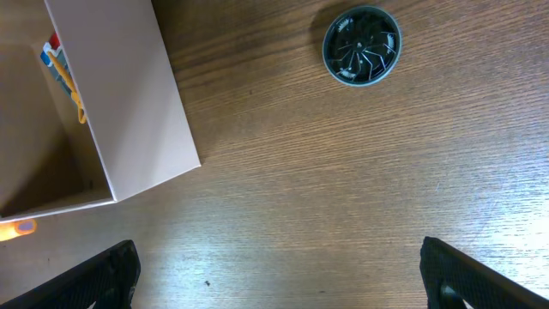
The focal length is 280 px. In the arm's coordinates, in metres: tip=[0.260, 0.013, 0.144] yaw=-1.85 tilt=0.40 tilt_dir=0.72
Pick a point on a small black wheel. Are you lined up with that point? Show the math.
Small black wheel: pixel (363, 39)
Where the gripper would land: (333, 157)
Error right in the picture ~ 0.019 m
Error up in the picture ~ 0.090 m
Picture right, in the arm's axes = (cos(yaw), sin(yaw)) = (cos(-1.85), sin(-1.85)) = (-0.276, -0.961)
Picture up, in the arm's axes = (-sin(yaw), cos(yaw)) = (0.961, -0.276)
Move = error right * picture right + error up * picture up = 0.019 * (-0.276, -0.961) + 0.090 * (0.961, -0.276) = (0.081, -0.043) m
New position = tip + move = (0.260, 0.013) + (0.081, -0.043) = (0.341, -0.030) m
Distance to move = sqrt(0.081**2 + (-0.043)**2) = 0.092 m
Lined up (within 0.02 m)? 0.092 >= 0.02, so no
